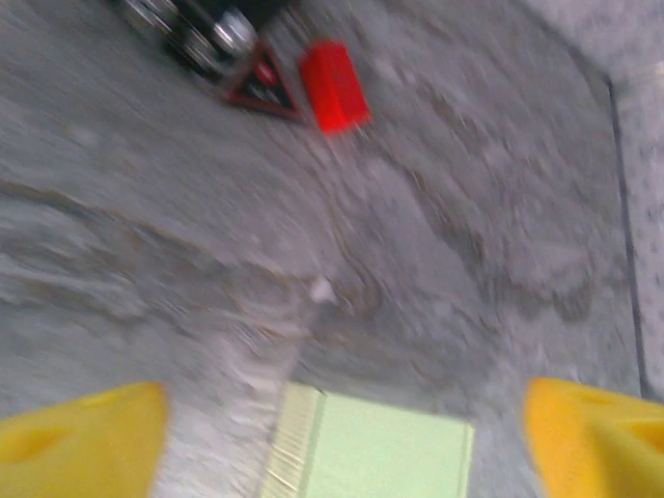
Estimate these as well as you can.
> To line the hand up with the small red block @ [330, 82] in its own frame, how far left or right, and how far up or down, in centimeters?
0.9 left and 5.4 up
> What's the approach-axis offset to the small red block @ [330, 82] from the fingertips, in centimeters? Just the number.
25.4
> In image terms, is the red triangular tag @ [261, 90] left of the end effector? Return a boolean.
true
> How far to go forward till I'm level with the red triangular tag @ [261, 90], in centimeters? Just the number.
24.0
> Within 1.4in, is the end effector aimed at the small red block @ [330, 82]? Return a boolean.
false
